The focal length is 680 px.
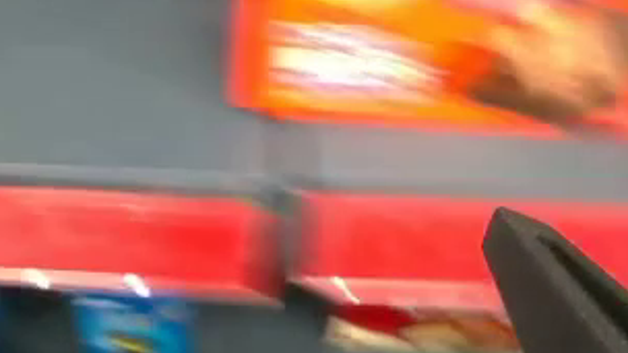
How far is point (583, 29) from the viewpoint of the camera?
280mm

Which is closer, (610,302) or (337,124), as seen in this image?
(610,302)

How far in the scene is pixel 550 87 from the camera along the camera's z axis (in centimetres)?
29.8

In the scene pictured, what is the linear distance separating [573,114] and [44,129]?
22.1 cm

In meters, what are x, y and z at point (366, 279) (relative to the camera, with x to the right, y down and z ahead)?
(0.021, 0.043, 0.282)

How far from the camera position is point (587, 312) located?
0.334ft

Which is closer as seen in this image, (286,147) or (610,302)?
(610,302)

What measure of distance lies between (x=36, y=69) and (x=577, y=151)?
0.239 m

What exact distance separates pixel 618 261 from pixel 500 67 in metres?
0.090

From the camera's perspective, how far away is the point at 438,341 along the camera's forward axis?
71.6cm

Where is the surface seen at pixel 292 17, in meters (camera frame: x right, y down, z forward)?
(-0.010, -0.061, 0.272)

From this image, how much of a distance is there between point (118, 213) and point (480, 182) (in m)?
0.146

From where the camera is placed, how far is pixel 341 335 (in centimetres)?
72.0

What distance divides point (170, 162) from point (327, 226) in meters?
0.069

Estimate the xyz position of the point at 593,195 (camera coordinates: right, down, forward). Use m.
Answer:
(0.108, 0.009, 0.291)

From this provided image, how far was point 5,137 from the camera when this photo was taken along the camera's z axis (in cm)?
26.8

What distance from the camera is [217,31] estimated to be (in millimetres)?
339

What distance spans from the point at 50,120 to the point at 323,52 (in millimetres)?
118

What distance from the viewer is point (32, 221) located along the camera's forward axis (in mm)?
265

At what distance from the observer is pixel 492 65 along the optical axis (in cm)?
29.0
